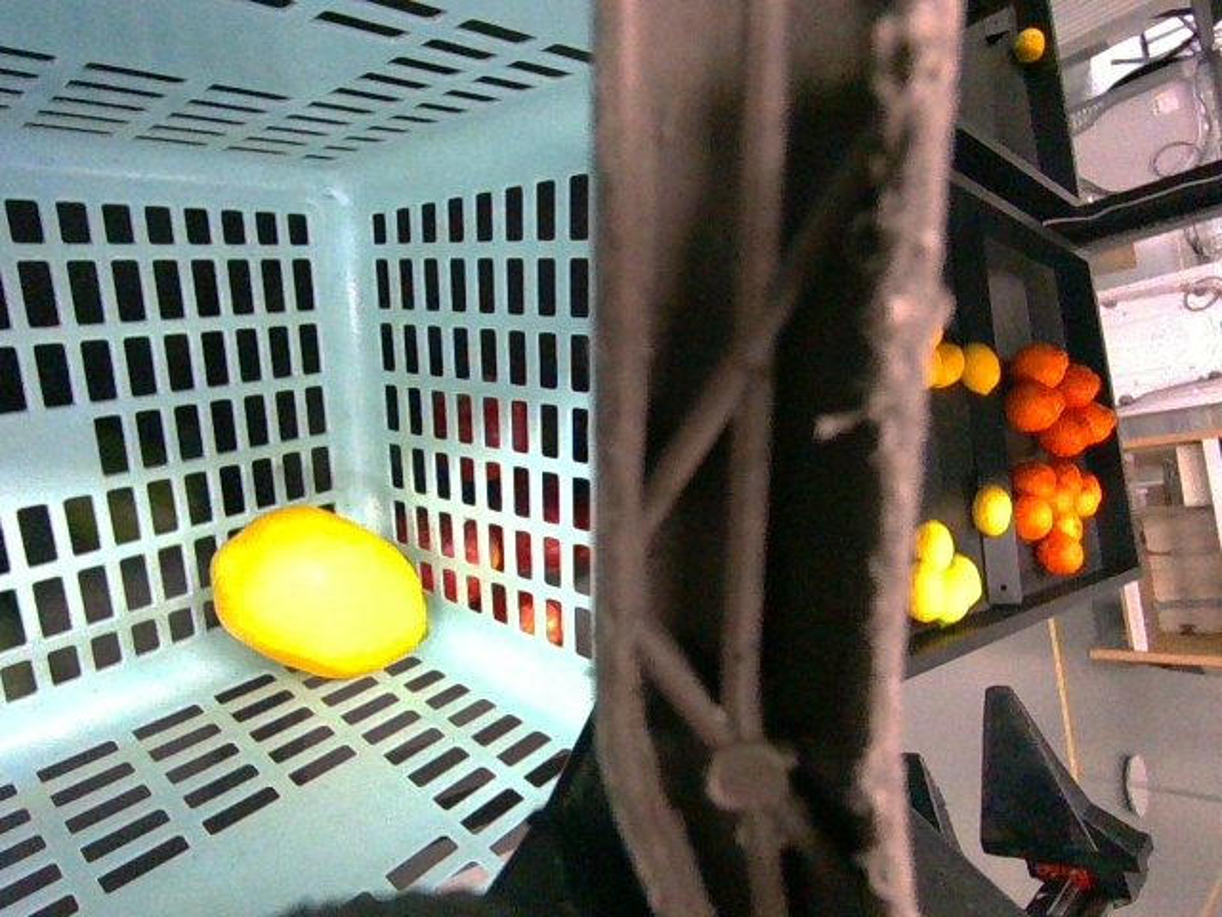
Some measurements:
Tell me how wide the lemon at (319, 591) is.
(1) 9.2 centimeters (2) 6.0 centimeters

(2) 6.0 centimeters

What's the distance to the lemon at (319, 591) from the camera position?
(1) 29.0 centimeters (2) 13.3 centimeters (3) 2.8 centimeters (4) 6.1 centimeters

(1) 29.0 centimeters

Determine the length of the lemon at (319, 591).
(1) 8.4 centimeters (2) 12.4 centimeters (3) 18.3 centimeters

(1) 8.4 centimeters

